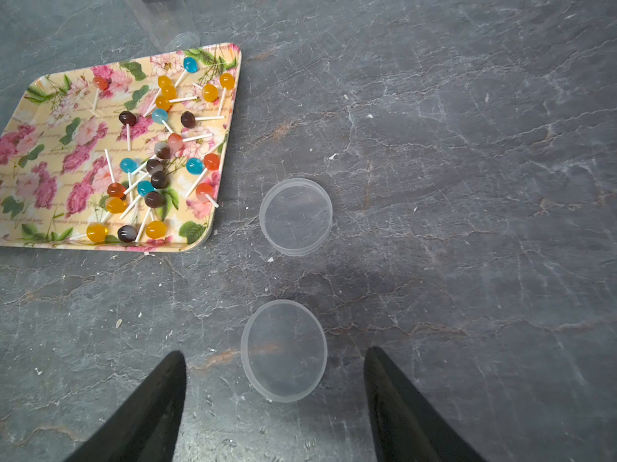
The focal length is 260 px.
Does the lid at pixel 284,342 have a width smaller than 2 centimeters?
no

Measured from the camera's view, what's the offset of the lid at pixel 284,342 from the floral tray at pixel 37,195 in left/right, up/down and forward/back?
right by 25.9 centimeters / down by 10.2 centimeters / back by 10.5 centimeters

